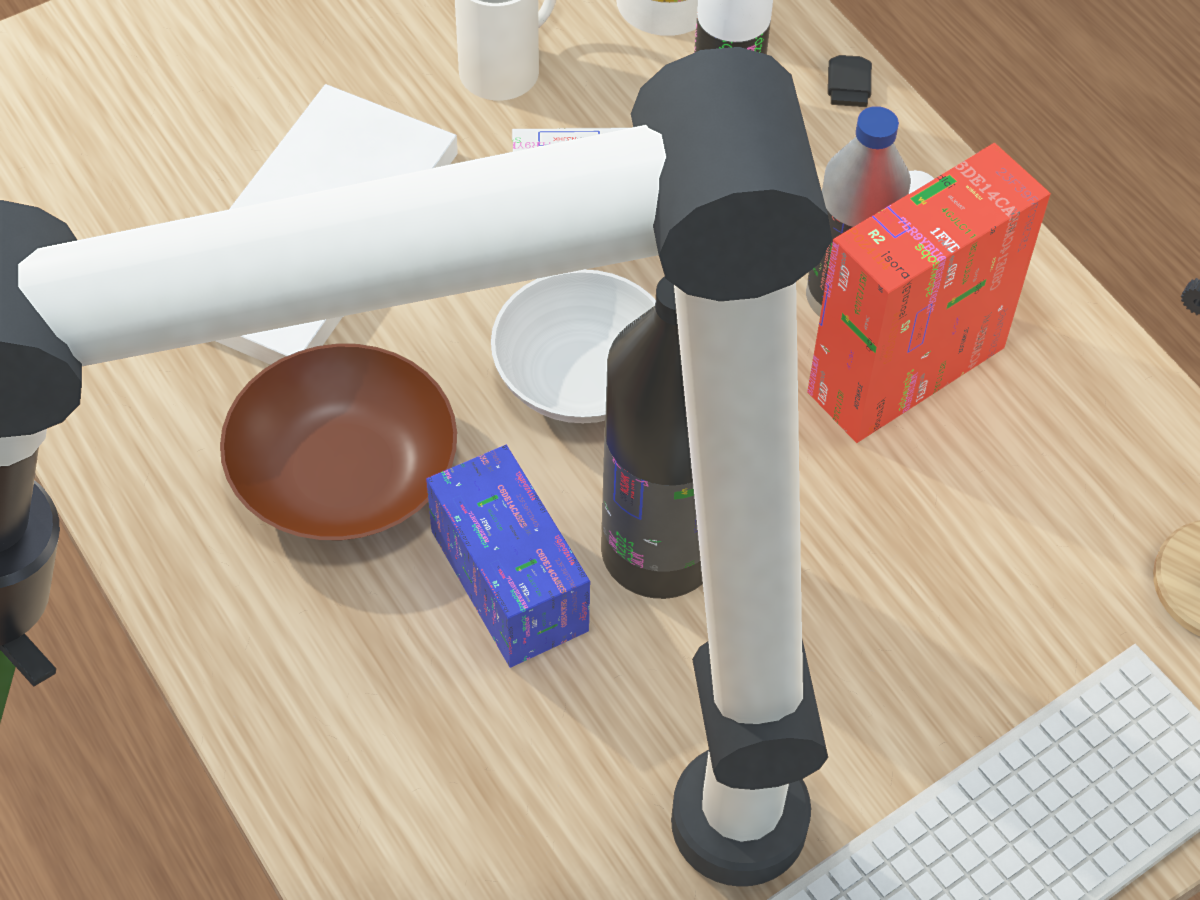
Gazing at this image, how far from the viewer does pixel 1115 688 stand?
1.50 meters

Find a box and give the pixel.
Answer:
[509,555]

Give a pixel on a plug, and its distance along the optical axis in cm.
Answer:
[849,80], 182.4 cm

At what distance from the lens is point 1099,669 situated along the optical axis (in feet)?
4.97

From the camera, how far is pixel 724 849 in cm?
141.0

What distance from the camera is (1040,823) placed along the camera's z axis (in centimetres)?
144.7

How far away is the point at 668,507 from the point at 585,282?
286mm

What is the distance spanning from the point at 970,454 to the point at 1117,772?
0.927 ft

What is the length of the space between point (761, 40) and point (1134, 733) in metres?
0.63

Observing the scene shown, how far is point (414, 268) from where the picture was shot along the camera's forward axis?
88.0cm

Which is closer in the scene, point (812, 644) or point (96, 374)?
point (812, 644)

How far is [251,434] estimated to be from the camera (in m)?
1.60

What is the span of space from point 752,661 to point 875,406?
451 mm

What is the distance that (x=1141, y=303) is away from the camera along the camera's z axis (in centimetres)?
285.0

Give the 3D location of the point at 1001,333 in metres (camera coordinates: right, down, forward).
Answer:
(0.313, -0.091, 1.658)

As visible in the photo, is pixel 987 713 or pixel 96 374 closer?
pixel 987 713

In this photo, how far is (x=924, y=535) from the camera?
1588mm

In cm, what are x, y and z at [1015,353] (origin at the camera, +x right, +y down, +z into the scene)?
(32.9, -7.6, 168.2)
